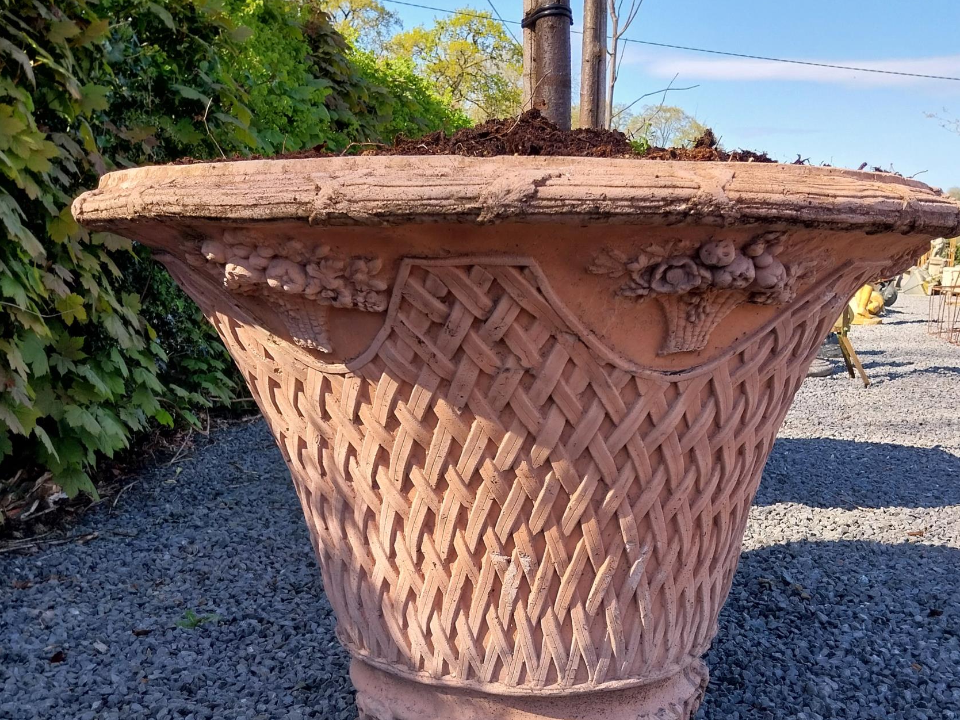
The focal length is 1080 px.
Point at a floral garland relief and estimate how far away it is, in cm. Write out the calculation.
Position in the image: (703, 283)
Endpoints: (588, 268), (803, 274)
Apparent size = √((803 − 588)² + (274 − 268)²) = 215 px
True size ≈ 22.4 cm
Depth = focal length × true size / apparent size = 1080 × 22.4 / 215 = 112.5 cm
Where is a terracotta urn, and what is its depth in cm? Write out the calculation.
Position in the image: (520, 408)
Endpoints: (117, 171), (735, 559)
Apparent size = √((735 − 117)² + (559 − 171)²) = 730 px
True size ≈ 83.8 cm
Depth = focal length × true size / apparent size = 1080 × 83.8 / 730 = 124.0 cm
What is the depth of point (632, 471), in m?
1.262
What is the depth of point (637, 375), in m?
1.208
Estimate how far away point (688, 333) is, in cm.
118.6
